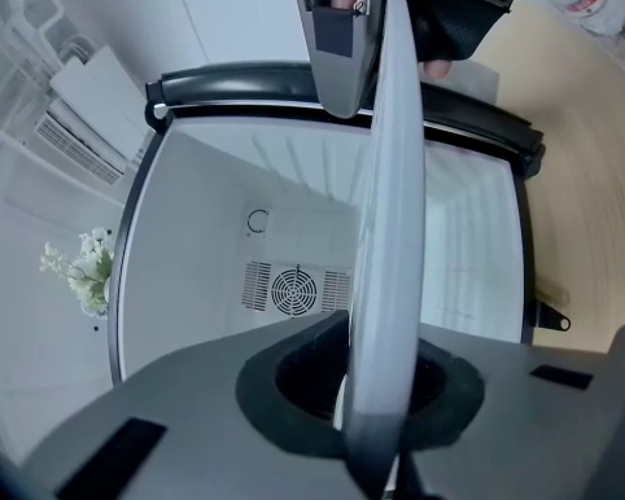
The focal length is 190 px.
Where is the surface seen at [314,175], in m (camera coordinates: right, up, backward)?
(0.001, 0.103, -0.260)

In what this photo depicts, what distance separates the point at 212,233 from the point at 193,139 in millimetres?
147

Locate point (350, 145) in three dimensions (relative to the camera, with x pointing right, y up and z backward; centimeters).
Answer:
(3.7, 10.8, -18.1)

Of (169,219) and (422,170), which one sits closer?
(422,170)

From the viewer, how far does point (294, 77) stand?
5.27 inches

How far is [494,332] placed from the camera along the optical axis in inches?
6.35

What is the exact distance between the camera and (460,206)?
220 mm

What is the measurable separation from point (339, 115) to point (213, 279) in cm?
31.2

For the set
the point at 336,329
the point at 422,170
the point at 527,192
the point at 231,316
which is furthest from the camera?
the point at 231,316

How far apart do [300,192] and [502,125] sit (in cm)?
30.5

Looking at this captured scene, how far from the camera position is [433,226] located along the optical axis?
0.284 metres

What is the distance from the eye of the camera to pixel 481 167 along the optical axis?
160mm

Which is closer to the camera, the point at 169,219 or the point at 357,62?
the point at 357,62

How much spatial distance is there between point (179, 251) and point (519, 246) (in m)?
0.405

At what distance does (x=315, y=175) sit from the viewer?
259 millimetres

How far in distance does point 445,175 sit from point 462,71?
0.413 ft

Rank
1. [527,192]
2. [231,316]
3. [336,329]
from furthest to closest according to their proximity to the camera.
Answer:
[231,316] > [527,192] > [336,329]

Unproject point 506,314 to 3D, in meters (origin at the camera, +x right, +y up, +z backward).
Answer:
(0.201, -0.081, -0.149)

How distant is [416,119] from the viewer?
54mm

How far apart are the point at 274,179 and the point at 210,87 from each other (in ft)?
0.526

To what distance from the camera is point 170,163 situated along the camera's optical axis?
0.203 m

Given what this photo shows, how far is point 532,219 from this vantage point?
0.146m

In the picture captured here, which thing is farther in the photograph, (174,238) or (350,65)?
(174,238)
